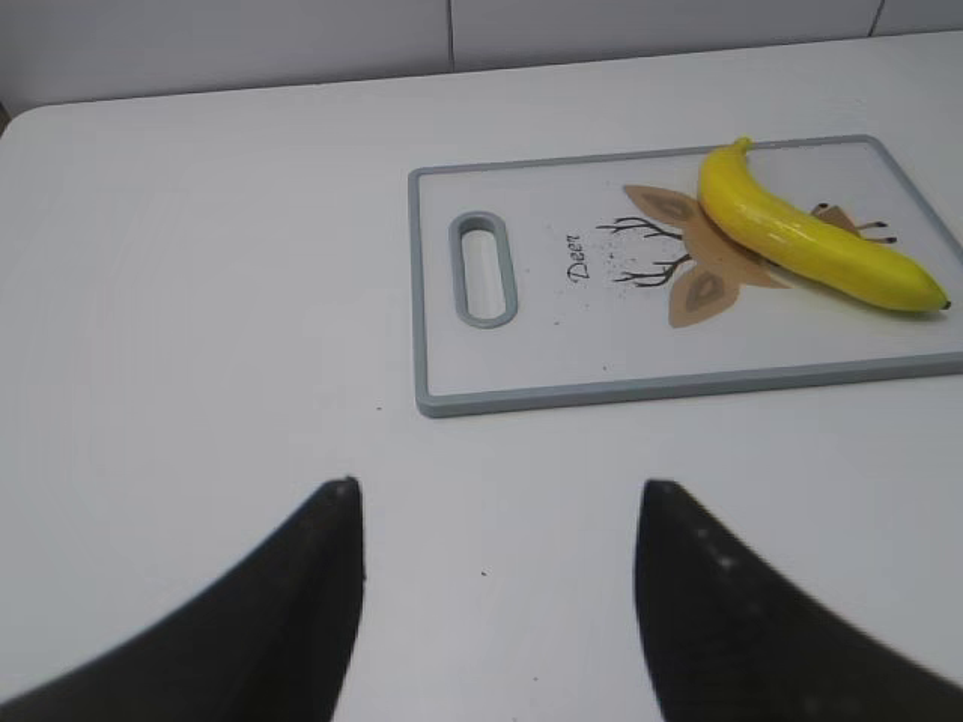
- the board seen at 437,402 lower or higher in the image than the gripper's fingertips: higher
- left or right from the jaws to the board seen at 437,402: left
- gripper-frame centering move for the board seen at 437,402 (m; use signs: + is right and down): (-0.031, 0.110)
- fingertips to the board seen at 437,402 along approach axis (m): 0.283
